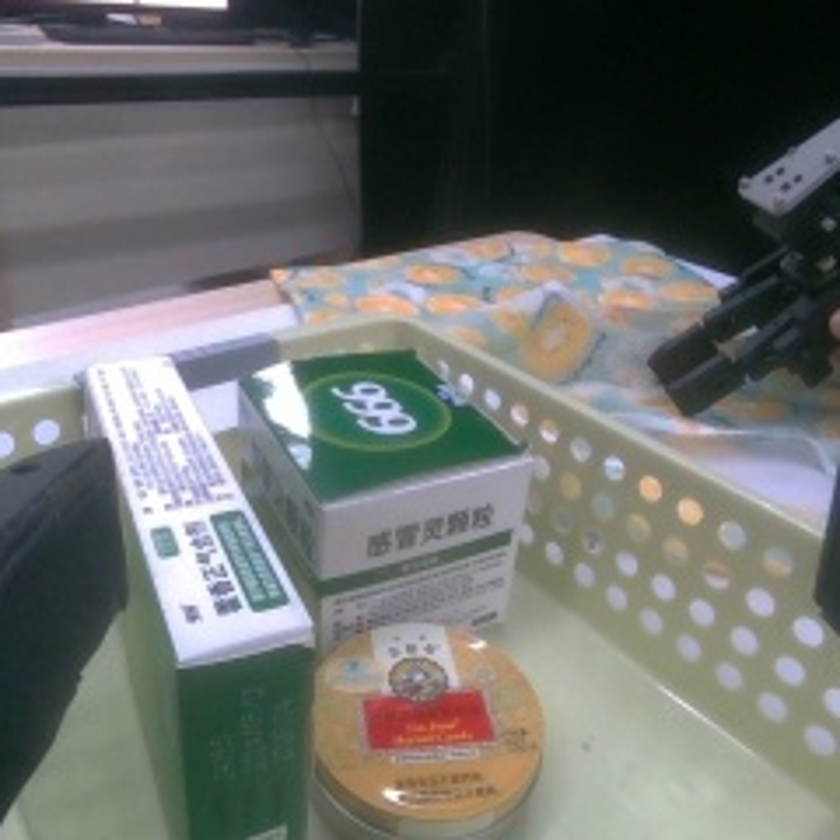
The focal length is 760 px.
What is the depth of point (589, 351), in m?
0.511
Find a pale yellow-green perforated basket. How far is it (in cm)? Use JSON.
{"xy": [729, 733], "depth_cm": 25.0}
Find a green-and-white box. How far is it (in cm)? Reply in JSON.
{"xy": [390, 474], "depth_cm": 23.6}
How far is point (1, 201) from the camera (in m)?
1.427
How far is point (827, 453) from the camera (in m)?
0.422
